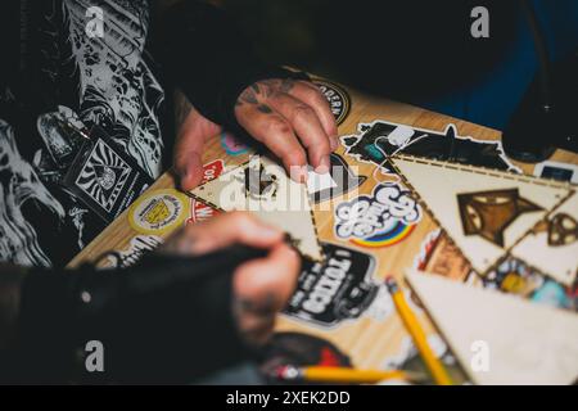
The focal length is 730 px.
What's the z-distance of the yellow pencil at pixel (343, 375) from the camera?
50.6 centimetres
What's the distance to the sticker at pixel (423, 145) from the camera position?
64.9 centimetres
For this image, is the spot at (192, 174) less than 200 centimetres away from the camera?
Yes
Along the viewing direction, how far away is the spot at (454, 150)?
63.8 centimetres
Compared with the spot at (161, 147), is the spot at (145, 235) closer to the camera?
Yes
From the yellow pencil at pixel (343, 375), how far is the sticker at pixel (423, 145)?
23.8 centimetres
